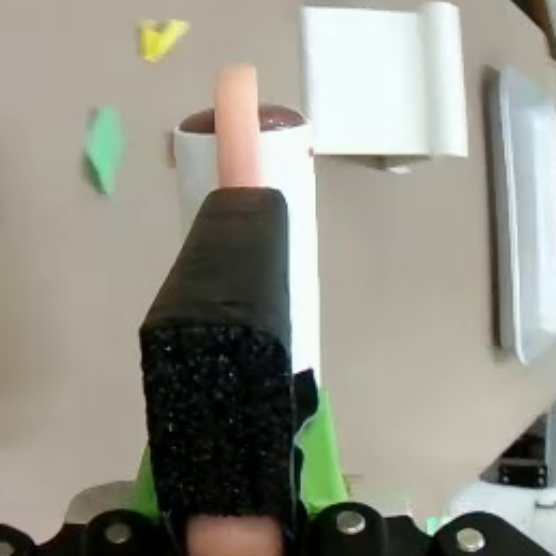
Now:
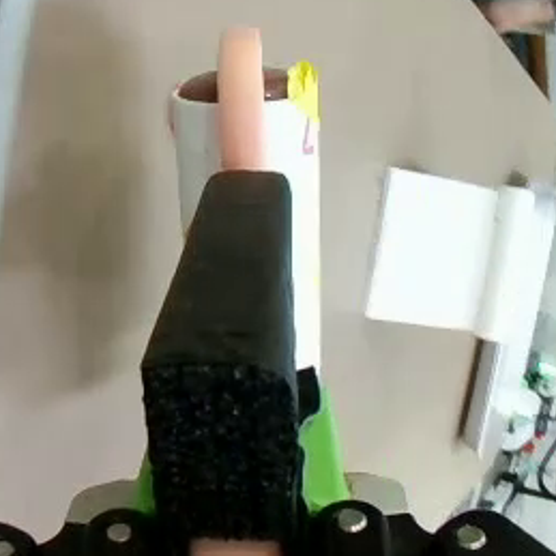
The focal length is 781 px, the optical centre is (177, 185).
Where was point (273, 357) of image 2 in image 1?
on the gripper
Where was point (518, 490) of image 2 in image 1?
out of view
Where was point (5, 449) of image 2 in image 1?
out of view
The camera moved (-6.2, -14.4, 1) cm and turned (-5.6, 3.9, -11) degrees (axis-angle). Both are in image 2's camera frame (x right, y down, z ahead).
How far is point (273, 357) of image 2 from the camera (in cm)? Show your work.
In image 1: it moves with the camera, so can't triangulate
Depth ≈ 9.4 cm
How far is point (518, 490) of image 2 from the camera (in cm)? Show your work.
In image 1: out of view, so can't triangulate
Depth ≈ 241.0 cm
